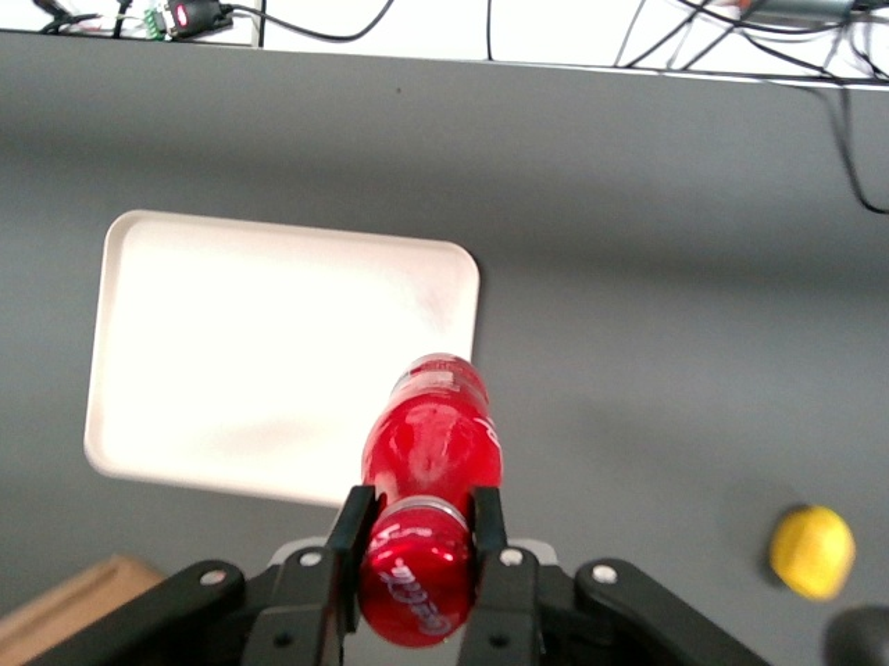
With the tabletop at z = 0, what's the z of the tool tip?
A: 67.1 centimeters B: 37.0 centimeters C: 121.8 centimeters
B
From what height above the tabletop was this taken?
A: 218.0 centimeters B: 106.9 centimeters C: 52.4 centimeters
C
